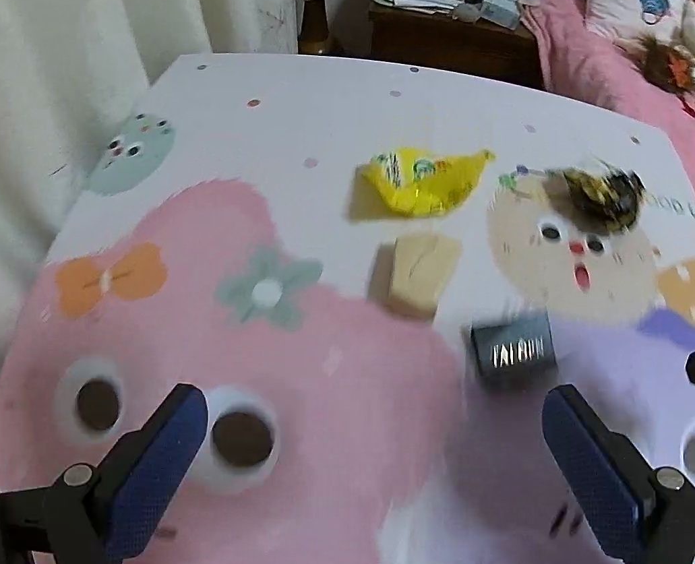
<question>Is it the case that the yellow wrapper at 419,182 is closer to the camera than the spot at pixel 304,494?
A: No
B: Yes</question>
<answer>A</answer>
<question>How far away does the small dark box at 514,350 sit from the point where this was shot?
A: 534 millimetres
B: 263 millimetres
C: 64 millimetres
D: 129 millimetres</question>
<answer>B</answer>
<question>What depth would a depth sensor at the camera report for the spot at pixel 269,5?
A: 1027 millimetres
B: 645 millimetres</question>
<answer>B</answer>
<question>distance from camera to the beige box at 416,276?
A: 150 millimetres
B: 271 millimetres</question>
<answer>B</answer>
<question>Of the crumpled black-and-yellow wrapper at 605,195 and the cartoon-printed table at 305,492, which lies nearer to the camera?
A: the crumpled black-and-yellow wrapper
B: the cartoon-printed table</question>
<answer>B</answer>
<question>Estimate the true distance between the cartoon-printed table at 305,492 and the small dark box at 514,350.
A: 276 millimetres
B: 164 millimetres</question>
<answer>B</answer>
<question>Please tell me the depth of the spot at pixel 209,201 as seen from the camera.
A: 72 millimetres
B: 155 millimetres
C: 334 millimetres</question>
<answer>C</answer>
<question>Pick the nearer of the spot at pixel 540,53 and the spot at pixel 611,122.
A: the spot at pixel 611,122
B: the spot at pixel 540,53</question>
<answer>A</answer>
